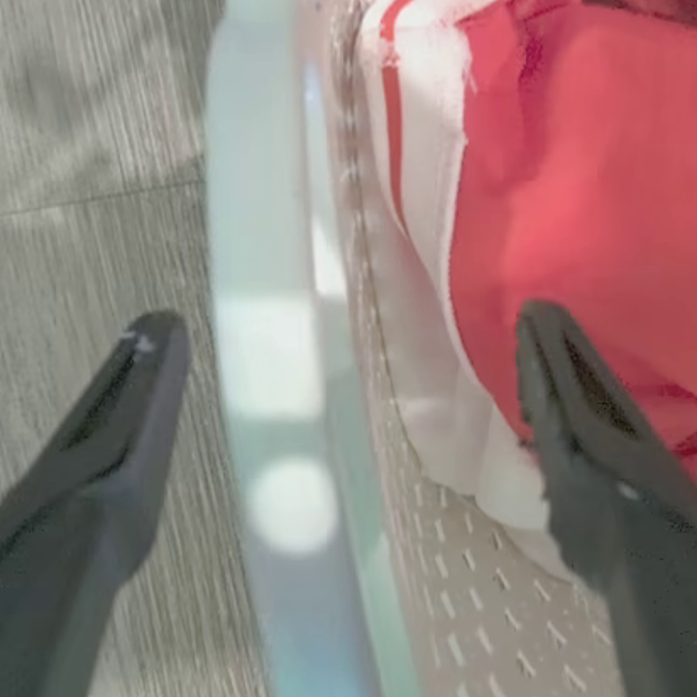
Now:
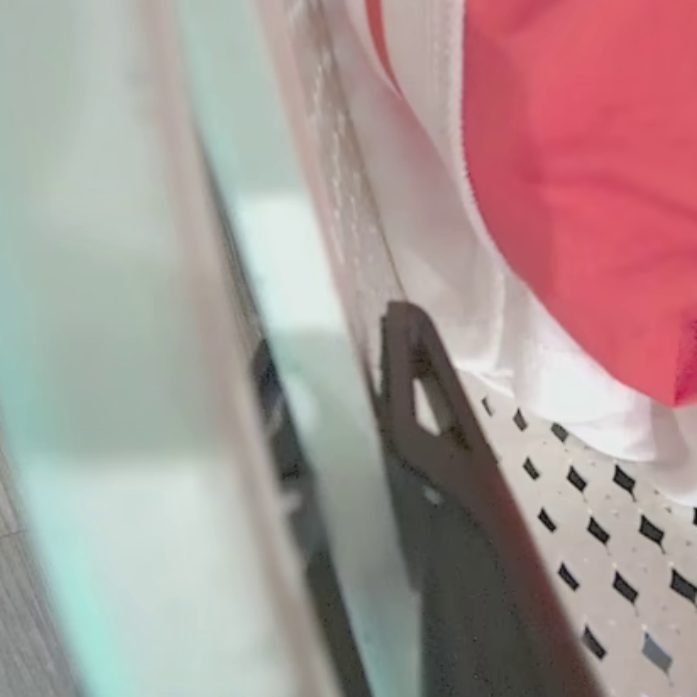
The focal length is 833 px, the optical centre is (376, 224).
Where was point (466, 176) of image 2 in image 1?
moved
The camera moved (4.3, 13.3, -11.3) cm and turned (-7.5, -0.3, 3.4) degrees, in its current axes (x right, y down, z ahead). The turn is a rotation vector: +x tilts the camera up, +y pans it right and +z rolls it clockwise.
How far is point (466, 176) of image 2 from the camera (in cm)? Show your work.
Match in image 1: it moved, so can't triangulate
Depth ~ 12.9 cm
